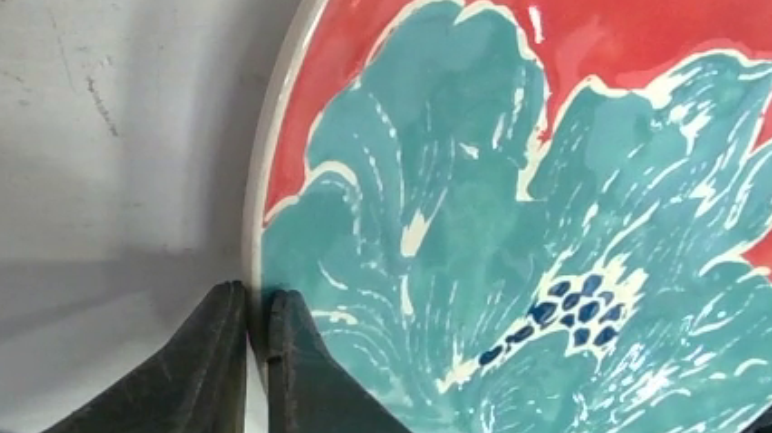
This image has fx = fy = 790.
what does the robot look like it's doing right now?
gripping a dish by its rim
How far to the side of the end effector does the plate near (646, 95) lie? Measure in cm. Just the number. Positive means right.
8.8
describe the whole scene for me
A round, glossy piece decorated with a large teal flower on a red background fills most of the right side. Dark gripper fingers come in from the bottom and straddle its pale rim. The surface on the left is plain light grey with some scuff marks and shadows.
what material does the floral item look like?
It looks like glazed ceramic.
